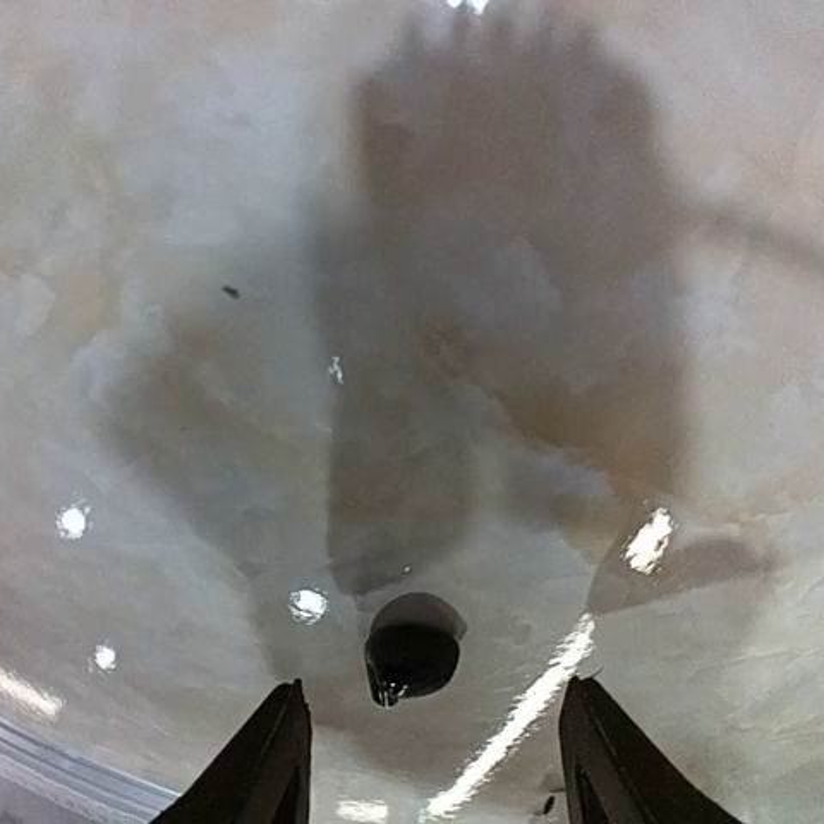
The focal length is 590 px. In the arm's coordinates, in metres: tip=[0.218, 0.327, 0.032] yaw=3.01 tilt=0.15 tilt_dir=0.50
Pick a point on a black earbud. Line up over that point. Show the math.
Black earbud: pixel (412, 649)
Where the gripper would land: (443, 642)
Gap right in the image ~ -0.006 m
Gap up in the image ~ -0.001 m
Image right, in the arm's axes = (cos(yaw), sin(yaw)) = (cos(3.01), sin(3.01)) = (-0.991, 0.131)
Image up, in the arm's axes = (-sin(yaw), cos(yaw)) = (-0.131, -0.991)
Move = gap right * image right + gap up * image up = -0.006 * (-0.991, 0.131) + (-0.001) * (-0.131, -0.991) = (0.006, 0.000) m
Target = tip + move = (0.218, 0.327) + (0.006, 0.000) = (0.224, 0.327) m
Length of the move = sqrt(0.006**2 + 0.000**2) = 0.006 m
Already lined up (within 0.02 m)? 0.006 < 0.02, so yes
